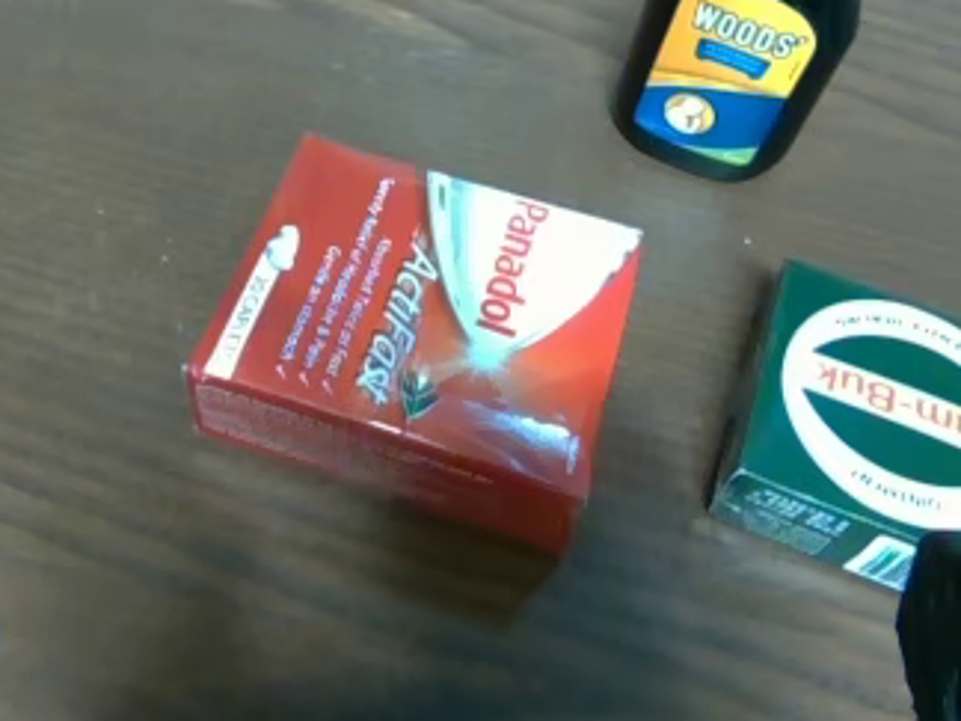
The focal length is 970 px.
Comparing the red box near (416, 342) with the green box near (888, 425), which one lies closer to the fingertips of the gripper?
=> The red box.
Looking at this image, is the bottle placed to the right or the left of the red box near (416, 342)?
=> Right.
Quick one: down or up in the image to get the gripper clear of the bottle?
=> Down.
